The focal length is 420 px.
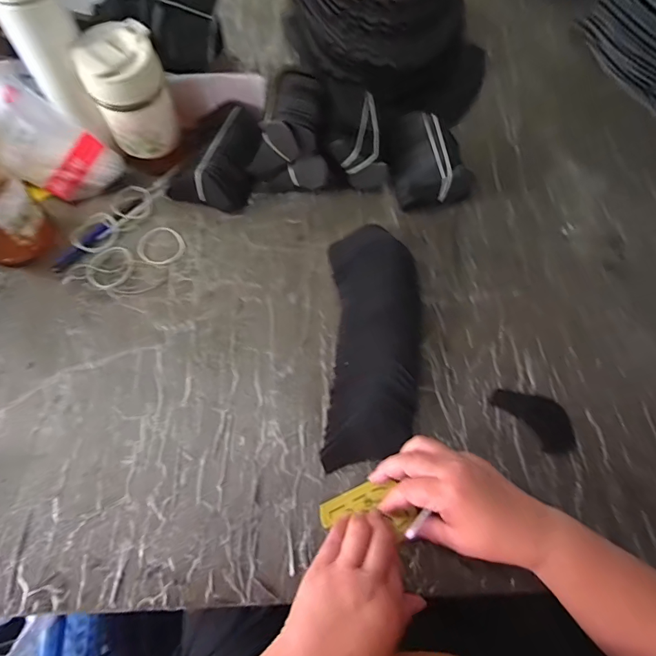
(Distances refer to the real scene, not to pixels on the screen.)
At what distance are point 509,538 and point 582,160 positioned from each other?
54.6 cm

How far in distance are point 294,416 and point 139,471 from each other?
0.514 feet

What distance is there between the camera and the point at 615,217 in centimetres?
57.0

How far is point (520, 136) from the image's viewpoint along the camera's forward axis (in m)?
0.636

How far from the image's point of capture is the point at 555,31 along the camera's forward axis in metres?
0.737

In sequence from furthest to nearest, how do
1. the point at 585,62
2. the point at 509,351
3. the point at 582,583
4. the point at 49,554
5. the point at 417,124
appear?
the point at 585,62
the point at 417,124
the point at 509,351
the point at 49,554
the point at 582,583

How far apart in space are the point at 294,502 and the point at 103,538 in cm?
17.3

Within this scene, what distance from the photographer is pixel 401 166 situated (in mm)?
561

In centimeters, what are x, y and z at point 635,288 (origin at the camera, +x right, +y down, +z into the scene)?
(38.7, -4.9, 52.5)

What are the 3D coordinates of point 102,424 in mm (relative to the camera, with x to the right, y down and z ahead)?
(-227, 97, 419)

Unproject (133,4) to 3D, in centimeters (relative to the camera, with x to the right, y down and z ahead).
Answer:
(-23.1, -38.5, 49.5)

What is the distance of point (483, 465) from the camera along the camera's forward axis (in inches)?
14.62

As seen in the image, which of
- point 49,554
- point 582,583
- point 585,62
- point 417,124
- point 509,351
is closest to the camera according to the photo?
point 582,583

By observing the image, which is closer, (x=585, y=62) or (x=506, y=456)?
(x=506, y=456)

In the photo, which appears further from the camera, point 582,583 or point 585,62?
point 585,62

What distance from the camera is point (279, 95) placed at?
1.733 feet

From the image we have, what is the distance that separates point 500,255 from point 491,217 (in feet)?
0.210

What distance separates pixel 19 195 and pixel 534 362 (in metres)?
0.606

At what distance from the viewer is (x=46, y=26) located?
42.1 centimetres

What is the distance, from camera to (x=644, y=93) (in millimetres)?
662

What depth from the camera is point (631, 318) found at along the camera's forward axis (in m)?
0.495

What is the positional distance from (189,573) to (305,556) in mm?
102

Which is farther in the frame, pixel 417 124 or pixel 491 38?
pixel 491 38
